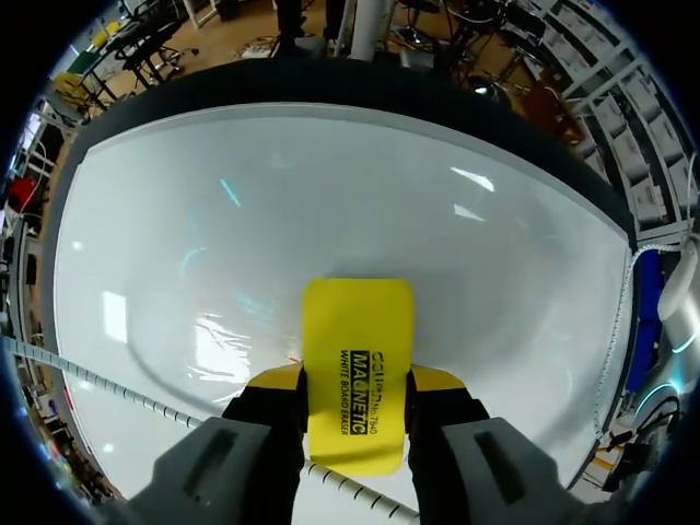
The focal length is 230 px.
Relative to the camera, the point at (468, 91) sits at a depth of 15 cm.
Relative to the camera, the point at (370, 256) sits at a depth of 13 cm.
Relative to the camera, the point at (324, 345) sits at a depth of 9 cm.
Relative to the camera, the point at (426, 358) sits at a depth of 13 cm.
